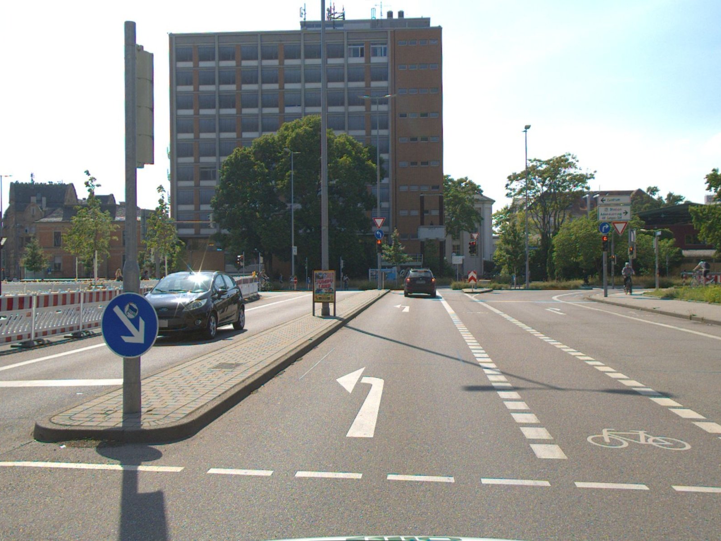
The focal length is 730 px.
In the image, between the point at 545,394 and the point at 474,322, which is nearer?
the point at 545,394

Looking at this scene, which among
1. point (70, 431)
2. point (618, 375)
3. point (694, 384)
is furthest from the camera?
point (618, 375)

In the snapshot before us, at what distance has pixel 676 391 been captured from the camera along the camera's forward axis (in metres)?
9.31

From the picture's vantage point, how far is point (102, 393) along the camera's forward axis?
8874 millimetres

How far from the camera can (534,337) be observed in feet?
55.1

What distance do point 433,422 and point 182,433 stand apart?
2.46 metres

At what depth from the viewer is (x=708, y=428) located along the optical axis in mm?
7126

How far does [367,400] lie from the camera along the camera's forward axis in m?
8.53

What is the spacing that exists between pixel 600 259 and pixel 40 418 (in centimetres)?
7702

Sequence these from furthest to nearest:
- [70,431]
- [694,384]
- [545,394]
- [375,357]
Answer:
[375,357]
[694,384]
[545,394]
[70,431]

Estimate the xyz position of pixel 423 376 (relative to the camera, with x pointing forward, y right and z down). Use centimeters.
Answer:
(1035, 90, 144)

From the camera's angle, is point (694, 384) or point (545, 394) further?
point (694, 384)

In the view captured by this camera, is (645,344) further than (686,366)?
Yes

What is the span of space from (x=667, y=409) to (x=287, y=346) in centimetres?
670

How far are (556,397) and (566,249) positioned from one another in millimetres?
71617

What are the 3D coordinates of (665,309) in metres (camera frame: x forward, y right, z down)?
(27.02, 11.36, 1.37)

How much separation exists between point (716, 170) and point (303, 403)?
79.7m

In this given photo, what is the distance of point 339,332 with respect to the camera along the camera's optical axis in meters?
17.2

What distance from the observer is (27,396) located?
29.5 feet

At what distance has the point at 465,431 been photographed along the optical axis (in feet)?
22.7

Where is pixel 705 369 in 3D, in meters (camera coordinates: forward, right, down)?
(11.45, 5.45, 1.49)

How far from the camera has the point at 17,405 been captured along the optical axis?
848cm

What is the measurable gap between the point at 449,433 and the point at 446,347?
24.8 ft
